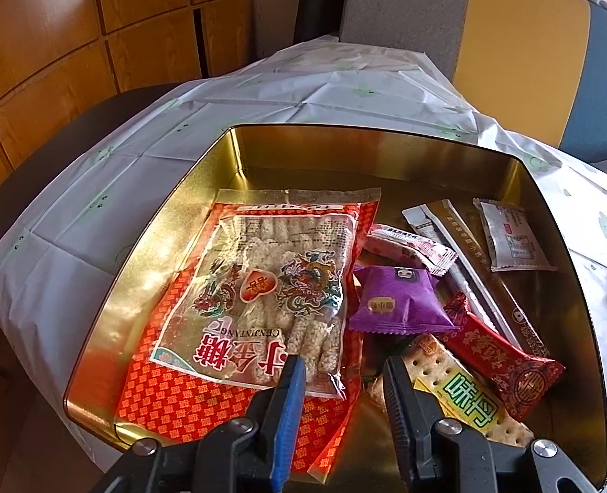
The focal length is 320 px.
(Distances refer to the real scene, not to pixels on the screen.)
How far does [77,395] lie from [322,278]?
0.161m

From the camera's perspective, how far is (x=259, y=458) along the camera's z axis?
6.4 cm

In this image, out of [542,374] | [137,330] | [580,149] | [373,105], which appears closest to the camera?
[542,374]

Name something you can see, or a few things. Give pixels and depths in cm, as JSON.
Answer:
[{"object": "large red sesame-candy bag", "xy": [251, 301], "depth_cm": 20.3}, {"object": "purple packet", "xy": [398, 301], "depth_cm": 16.0}, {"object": "gold tin", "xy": [581, 291], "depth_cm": 13.6}]

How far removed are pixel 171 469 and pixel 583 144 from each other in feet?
3.694

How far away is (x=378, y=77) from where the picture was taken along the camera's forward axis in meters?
0.490

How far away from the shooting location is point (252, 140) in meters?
0.297

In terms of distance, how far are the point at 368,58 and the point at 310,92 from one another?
0.285 metres

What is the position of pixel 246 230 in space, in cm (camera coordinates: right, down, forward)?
(-4.4, -1.2, 24.8)

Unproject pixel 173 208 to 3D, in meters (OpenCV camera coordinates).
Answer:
(-0.097, -0.030, 0.227)

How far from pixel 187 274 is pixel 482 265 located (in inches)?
8.32

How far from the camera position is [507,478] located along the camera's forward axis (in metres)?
0.050

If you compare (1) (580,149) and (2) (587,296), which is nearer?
(2) (587,296)

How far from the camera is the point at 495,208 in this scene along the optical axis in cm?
22.9

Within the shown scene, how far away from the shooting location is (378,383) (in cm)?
14.7

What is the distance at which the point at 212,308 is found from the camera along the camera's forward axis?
0.206m

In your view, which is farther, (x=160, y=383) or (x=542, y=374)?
(x=160, y=383)

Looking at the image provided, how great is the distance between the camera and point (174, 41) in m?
0.864
